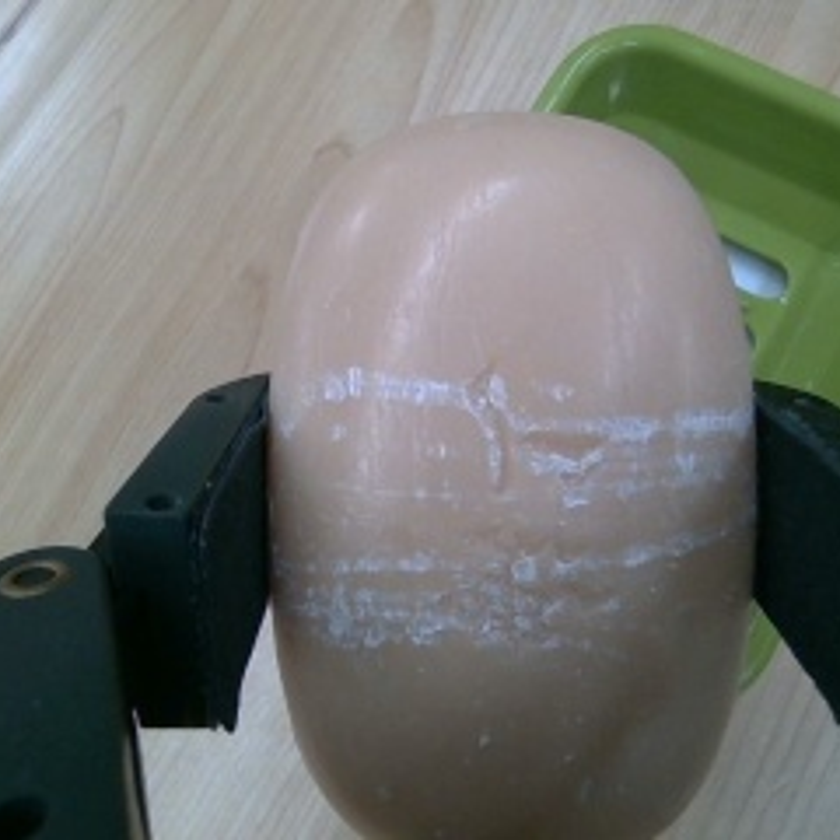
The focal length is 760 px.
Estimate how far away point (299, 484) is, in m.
0.077
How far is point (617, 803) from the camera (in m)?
0.075
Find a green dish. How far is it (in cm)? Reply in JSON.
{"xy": [838, 194], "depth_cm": 16.8}
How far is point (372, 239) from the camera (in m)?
0.077
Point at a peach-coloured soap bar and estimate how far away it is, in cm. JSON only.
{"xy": [512, 481], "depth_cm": 7.1}
